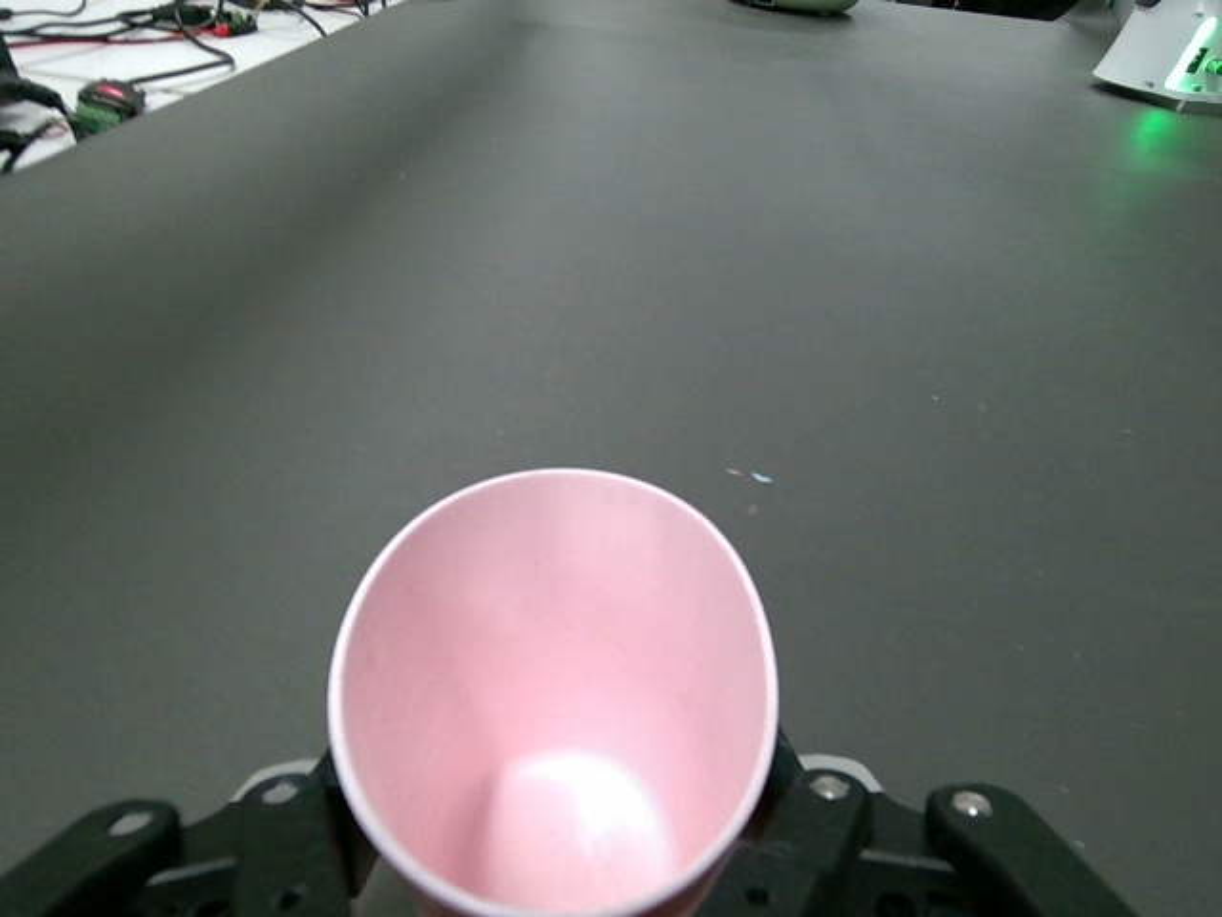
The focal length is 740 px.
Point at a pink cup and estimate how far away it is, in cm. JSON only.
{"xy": [554, 688], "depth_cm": 15.0}
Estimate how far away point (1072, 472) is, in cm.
30.0
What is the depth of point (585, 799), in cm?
15.4
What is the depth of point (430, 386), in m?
0.30
